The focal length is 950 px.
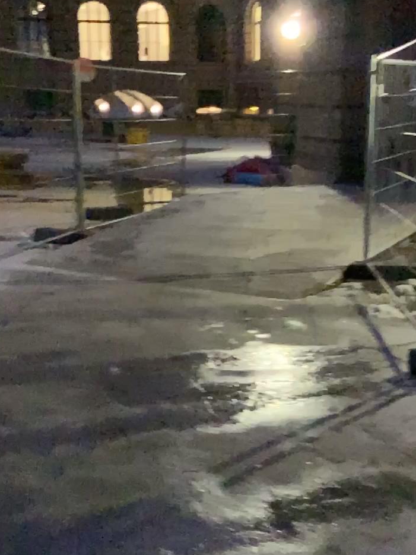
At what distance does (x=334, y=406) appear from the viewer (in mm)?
4730

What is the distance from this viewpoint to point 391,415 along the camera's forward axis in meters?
4.60

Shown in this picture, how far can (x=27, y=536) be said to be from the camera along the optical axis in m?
3.28

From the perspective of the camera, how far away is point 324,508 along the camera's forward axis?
11.6 ft

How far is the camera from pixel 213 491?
3709 millimetres
